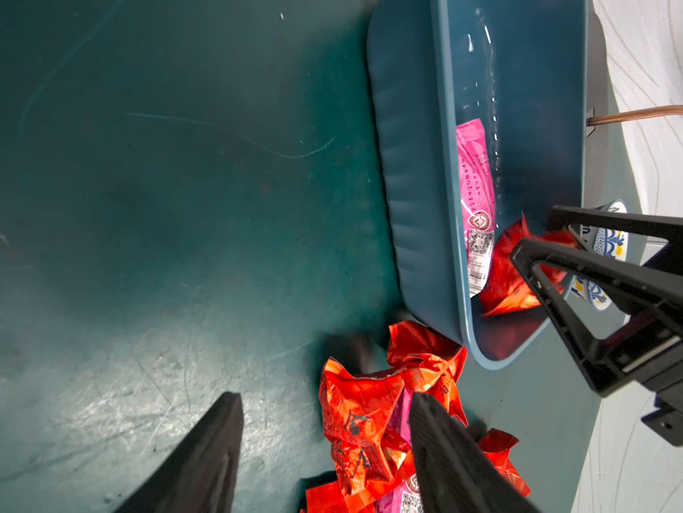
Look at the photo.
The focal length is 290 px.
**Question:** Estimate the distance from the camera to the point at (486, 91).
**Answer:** By my estimate, the point at (486, 91) is 25 centimeters from the camera.

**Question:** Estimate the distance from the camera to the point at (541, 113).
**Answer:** By my estimate, the point at (541, 113) is 23 centimeters from the camera.

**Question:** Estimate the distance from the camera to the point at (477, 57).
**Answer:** By my estimate, the point at (477, 57) is 24 centimeters from the camera.

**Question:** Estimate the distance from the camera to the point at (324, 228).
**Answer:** By my estimate, the point at (324, 228) is 18 centimeters from the camera.

